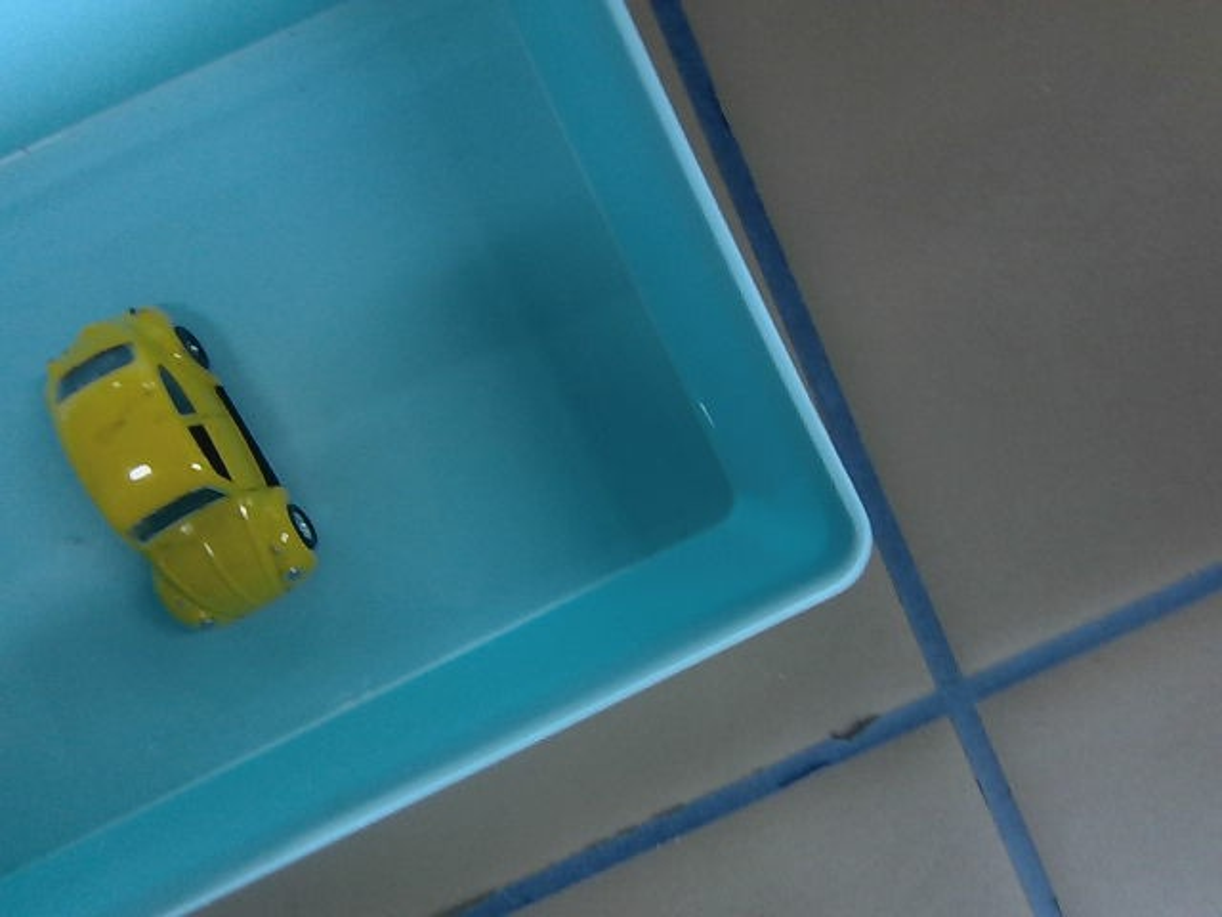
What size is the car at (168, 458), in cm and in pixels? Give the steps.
True size: about 10.3 cm
Endpoints: (88, 328), (260, 605)
Apparent size = sqrt((260 - 88)^2 + (605 - 328)^2) = 326 px
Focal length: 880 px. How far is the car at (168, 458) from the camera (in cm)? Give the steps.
Depth = focal length * true size / apparent size = 880 * 10.3 / 326 = 27.8 cm
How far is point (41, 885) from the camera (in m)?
0.28
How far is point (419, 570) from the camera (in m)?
0.31
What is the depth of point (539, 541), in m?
0.31
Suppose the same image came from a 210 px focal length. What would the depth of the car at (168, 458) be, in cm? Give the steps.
Depth = focal length * true size / apparent size = 210 * 10.3 / 326 = 6.6 cm
